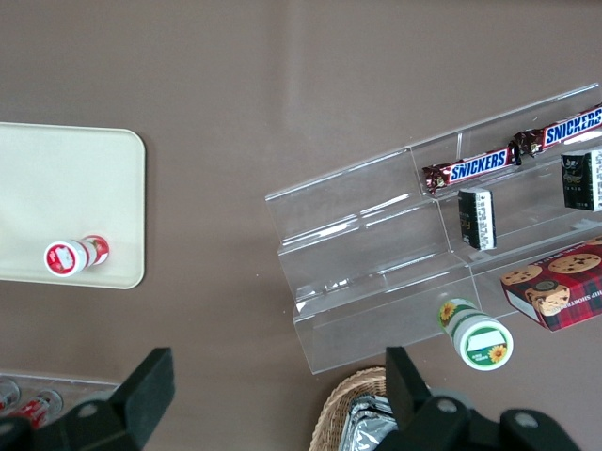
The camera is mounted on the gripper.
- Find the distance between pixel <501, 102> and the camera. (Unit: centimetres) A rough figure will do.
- 55 centimetres.
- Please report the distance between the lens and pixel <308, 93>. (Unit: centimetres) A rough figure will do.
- Depth: 55 centimetres.
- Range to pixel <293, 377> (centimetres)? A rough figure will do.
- 62 centimetres.
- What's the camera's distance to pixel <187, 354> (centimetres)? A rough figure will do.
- Maybe 63 centimetres.
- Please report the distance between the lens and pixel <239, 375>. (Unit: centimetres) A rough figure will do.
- Estimated at 63 centimetres.
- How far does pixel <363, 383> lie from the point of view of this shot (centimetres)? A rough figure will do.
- 59 centimetres.
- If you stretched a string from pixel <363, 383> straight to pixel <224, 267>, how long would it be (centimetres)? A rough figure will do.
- Somewhere around 29 centimetres.
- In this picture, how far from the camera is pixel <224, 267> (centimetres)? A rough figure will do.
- Looks like 60 centimetres.
